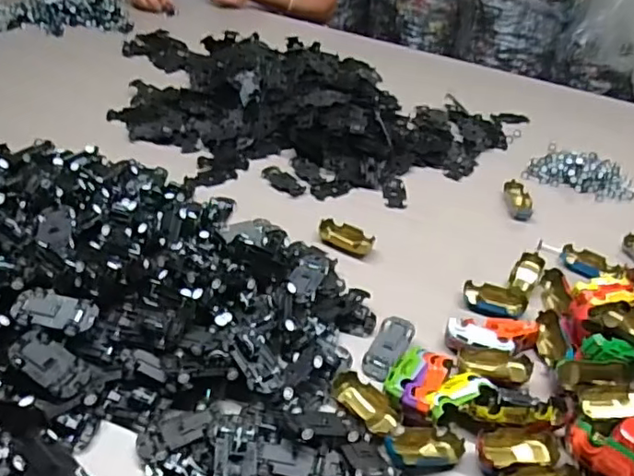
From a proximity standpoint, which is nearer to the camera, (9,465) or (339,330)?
(9,465)

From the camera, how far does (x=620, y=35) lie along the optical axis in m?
2.162

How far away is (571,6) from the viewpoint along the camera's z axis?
2.062 m

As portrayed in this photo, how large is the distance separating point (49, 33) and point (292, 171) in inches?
23.07

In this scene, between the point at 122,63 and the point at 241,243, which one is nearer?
the point at 241,243

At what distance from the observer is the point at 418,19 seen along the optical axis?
2268 mm

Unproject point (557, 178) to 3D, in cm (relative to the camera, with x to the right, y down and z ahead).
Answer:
(33.2, -8.2, 79.1)

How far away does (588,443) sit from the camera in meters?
0.425

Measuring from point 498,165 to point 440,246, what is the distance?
0.720ft

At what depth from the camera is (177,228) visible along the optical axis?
1.933 feet

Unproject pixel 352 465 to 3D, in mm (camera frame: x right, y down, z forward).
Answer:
(26, 166, 426)

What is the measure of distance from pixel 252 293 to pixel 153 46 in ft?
2.138

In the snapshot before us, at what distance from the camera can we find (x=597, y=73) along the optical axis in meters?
2.071

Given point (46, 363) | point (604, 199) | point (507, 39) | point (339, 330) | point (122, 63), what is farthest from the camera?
point (507, 39)

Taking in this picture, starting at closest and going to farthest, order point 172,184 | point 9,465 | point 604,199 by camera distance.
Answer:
1. point 9,465
2. point 172,184
3. point 604,199

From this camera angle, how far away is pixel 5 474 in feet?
1.344

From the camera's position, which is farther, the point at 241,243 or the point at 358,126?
the point at 358,126

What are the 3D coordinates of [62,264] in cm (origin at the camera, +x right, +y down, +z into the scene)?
(-21.2, 2.2, 49.9)

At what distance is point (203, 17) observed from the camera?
1.180 meters

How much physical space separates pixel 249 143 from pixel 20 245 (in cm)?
33.4

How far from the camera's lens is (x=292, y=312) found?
0.537 meters

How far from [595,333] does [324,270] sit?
259 millimetres

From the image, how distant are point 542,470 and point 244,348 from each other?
0.827 feet
